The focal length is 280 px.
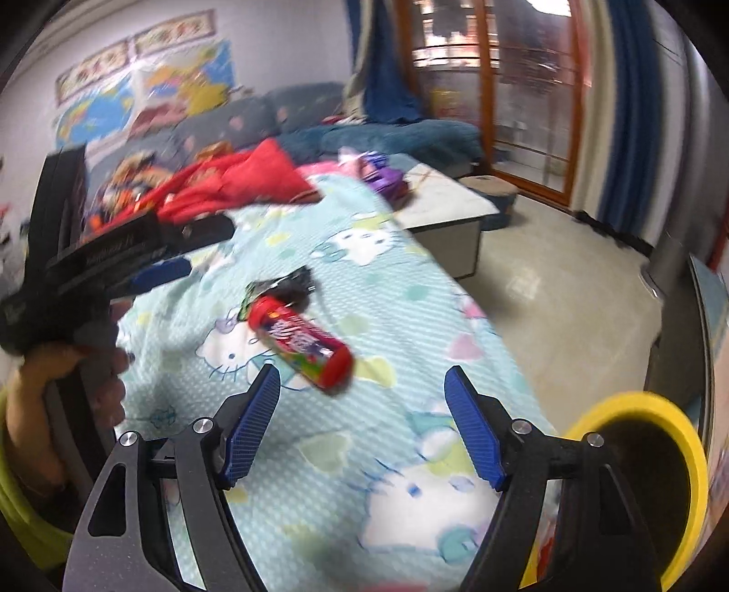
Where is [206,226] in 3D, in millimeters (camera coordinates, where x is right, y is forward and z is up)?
(-90, 140, 42)

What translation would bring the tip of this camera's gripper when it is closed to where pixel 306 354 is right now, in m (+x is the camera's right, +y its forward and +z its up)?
(-0.039, 0.055, -0.001)

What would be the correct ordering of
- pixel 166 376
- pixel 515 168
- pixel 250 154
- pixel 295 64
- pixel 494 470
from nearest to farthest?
pixel 494 470 < pixel 166 376 < pixel 250 154 < pixel 515 168 < pixel 295 64

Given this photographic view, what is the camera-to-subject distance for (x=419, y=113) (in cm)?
195.9

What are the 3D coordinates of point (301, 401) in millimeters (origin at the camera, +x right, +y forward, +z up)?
(-42, 181, -70)

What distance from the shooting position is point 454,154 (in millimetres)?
1719

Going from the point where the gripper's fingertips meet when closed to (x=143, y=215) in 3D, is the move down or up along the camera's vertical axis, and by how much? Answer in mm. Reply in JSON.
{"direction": "up", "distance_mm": 75}

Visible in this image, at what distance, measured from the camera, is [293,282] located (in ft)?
0.81

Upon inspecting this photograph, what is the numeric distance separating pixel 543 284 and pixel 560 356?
39.9 cm

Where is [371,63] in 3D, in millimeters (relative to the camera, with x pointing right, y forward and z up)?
(81, 1820, 2089)

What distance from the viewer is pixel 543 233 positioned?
1.36 metres

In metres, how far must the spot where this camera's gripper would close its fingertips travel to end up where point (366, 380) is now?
0.06

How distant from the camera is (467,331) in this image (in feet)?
0.69

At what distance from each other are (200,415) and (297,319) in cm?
10.9

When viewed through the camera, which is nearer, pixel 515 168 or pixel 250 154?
pixel 250 154

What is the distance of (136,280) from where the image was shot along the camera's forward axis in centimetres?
17.2

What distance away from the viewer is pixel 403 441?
0.489ft

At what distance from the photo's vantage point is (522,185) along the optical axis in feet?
6.02

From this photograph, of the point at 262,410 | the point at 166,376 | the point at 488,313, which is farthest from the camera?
the point at 488,313

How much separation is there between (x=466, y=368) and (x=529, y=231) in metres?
1.57

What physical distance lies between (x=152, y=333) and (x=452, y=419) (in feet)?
0.98

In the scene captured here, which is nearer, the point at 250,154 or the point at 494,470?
the point at 494,470

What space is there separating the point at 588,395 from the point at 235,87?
3502 millimetres

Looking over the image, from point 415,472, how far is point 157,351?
25.8 cm

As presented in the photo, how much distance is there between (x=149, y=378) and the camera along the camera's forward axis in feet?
0.65

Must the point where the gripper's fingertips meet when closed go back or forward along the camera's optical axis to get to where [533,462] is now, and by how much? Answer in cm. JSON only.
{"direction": "back", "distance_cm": 7.3}

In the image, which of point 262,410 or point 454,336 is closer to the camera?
point 262,410
